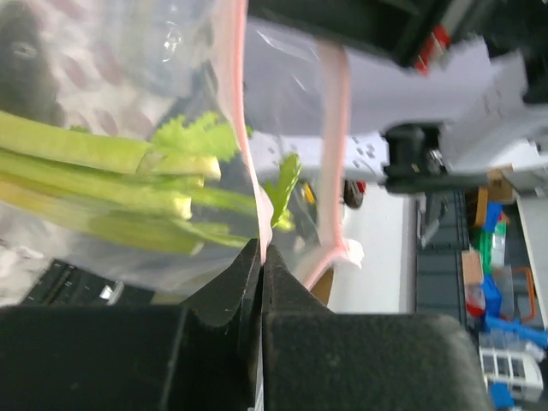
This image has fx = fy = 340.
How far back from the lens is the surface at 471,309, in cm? 205.7
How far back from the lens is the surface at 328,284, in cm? 253.8
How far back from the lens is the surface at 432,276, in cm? 223.7
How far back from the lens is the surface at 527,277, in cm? 226.4
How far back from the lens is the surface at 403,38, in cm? 15.5
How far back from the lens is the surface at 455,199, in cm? 252.1
